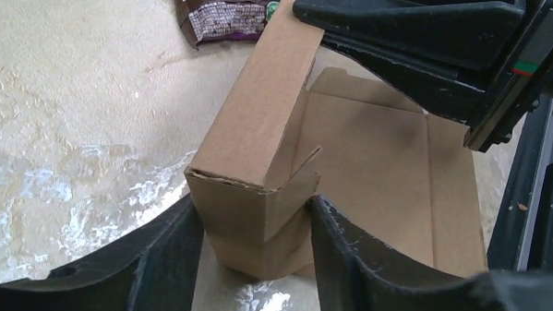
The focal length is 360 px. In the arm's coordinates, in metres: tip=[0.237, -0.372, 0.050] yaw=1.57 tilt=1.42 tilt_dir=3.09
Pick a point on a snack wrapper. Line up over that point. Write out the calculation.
Snack wrapper: pixel (221, 6)
Spot straight below the gripper: (231, 233)
Error right in the image ≈ -0.023 m
Error up in the image ≈ 0.130 m
Image right, in the arm's axes = (cos(yaw), sin(yaw)) = (cos(1.57), sin(1.57)) = (0.001, 1.000)
Image up, in the arm's axes = (-sin(yaw), cos(yaw)) = (-1.000, 0.001)
Move = error right · image right + error up · image up = -0.023 · (0.001, 1.000) + 0.130 · (-1.000, 0.001) = (-0.130, -0.023) m
New position = tip + move = (0.237, -0.372) + (-0.130, -0.023) = (0.107, -0.395) m
Distance to move = √((-0.130)² + (-0.023)²) = 0.132 m
Lined up already (within 0.02 m)? 0.132 ≥ 0.02, so no
